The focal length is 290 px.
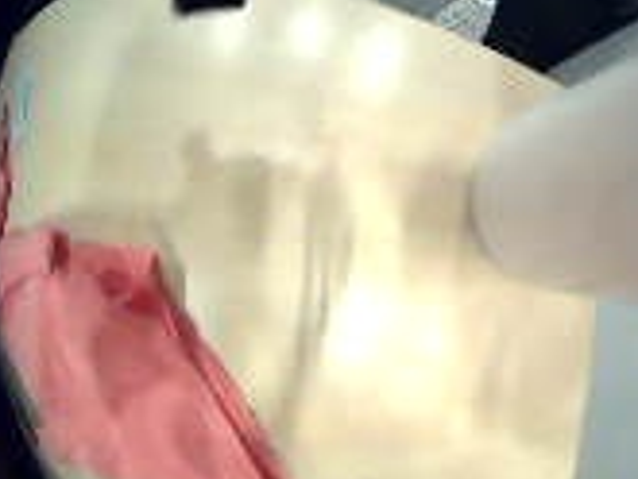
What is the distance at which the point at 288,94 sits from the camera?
22.0 centimetres

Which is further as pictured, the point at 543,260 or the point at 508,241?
the point at 508,241

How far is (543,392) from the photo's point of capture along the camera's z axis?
0.221 m

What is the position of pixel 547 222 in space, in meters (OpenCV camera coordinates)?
(0.124, -0.009, 0.129)

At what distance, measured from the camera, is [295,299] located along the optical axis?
222 millimetres

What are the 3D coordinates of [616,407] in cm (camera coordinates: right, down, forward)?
(70.0, 51.2, 43.2)

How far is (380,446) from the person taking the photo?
22.3 centimetres

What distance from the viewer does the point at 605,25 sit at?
45.4 centimetres

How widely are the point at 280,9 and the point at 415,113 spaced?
5.77 inches

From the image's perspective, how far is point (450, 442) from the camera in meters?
0.222

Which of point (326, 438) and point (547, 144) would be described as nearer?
point (547, 144)

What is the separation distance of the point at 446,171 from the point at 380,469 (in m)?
0.264

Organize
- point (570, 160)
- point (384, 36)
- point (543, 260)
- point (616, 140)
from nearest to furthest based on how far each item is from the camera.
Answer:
point (616, 140) → point (570, 160) → point (543, 260) → point (384, 36)

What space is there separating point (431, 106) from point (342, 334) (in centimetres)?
19.4

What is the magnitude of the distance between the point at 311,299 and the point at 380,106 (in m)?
0.153

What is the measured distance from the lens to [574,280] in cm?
12.4

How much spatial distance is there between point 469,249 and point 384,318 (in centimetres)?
9.0

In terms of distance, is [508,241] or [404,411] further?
[404,411]

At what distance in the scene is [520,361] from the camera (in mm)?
221

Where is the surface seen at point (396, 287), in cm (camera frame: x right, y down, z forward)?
(5.6, 3.7, 22.1)

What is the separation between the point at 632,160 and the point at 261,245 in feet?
0.746

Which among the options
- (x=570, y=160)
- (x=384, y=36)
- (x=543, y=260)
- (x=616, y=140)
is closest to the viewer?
(x=616, y=140)

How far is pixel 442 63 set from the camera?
0.218 m
